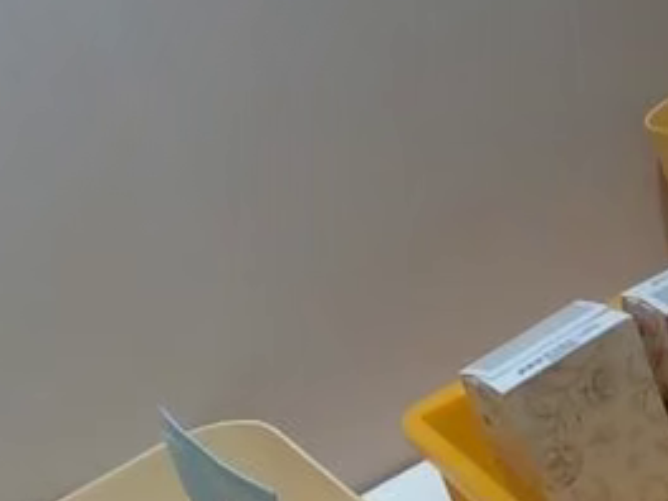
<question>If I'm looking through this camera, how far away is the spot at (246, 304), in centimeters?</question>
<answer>50.2</answer>
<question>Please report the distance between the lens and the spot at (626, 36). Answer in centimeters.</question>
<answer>54.9</answer>
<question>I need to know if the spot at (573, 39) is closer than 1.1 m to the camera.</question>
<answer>Yes.</answer>
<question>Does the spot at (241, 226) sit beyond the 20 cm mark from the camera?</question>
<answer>Yes.</answer>
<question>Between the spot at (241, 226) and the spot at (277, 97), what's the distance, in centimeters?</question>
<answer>6.4</answer>
